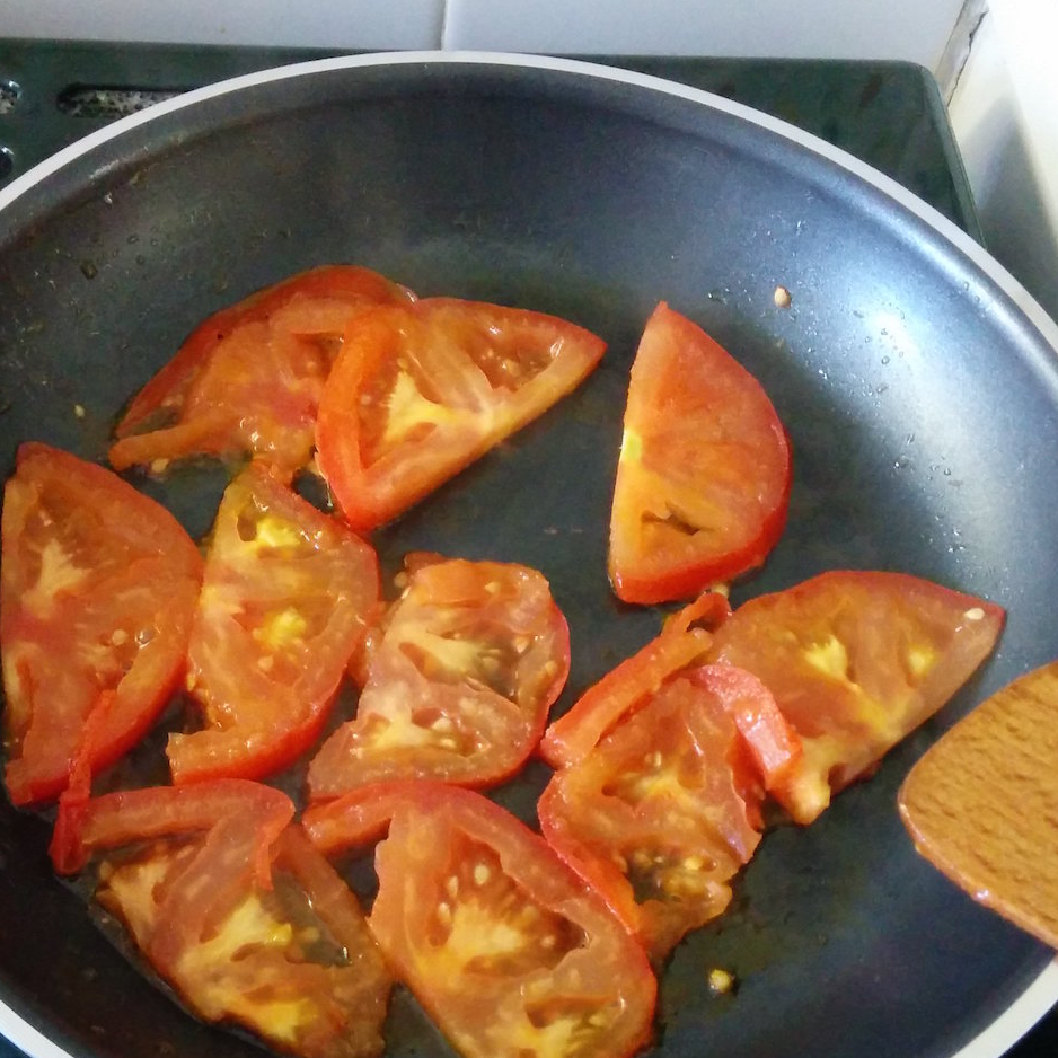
Measured from the camera, the spot at pixel 666,822 is 35.4 cm away.
Along the camera's viewing axis, the red tomato wedge located at 86,617 is 36.8 cm out.
Measured from the camera, the spot at pixel 253,1031 is 32.8 cm away.
From where the picture was taken, the spot at pixel 2,140 is about 41.9 cm away.
The spot at pixel 455,862 is at a depth of 34.7 cm.
